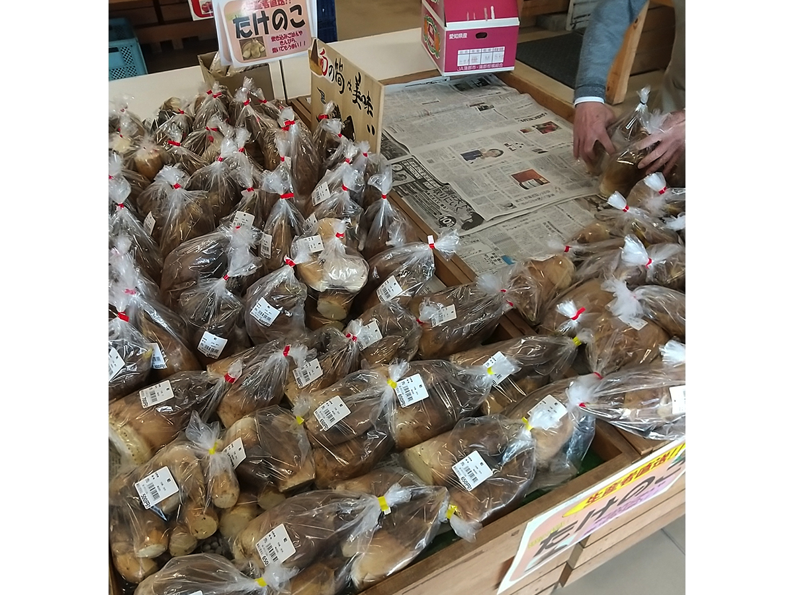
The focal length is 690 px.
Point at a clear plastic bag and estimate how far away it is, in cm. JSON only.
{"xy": [479, 467], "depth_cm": 111.4}
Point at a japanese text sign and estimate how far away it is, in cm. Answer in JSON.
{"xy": [346, 92], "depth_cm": 164.5}
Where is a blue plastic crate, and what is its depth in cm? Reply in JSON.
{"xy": [124, 51], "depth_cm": 313.0}
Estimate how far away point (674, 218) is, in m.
1.51
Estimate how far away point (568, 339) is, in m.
1.28
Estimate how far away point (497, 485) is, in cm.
111.6
